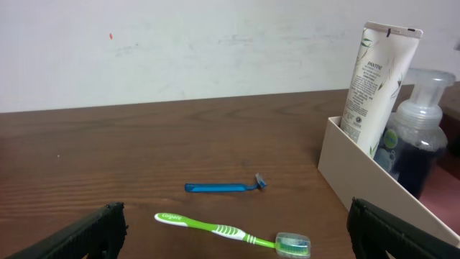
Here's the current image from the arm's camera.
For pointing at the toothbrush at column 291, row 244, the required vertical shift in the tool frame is down.
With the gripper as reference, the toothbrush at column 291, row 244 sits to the right.
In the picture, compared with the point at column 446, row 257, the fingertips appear higher.
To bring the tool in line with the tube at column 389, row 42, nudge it right.
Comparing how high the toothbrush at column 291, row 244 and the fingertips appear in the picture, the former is lower.
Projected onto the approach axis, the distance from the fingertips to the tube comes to 18.0 cm.
